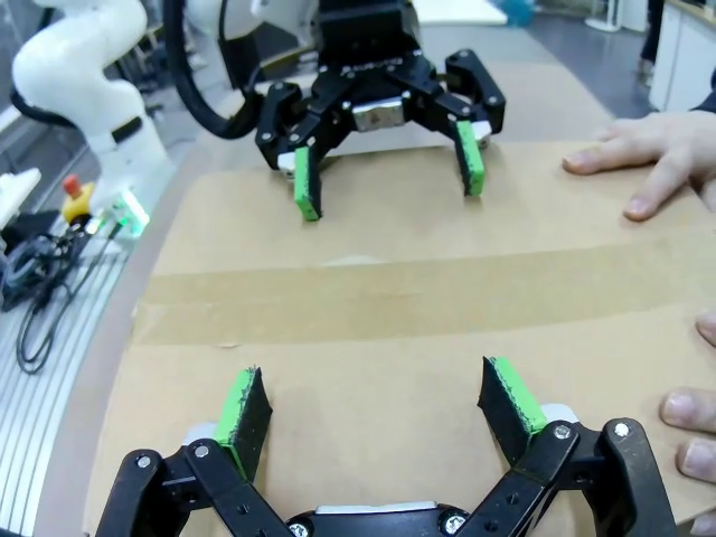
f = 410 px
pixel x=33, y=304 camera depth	22.2 in.
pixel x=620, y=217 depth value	7.7 in.
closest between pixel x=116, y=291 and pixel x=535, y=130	Pixel x=116, y=291.
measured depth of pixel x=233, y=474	3.3 in.
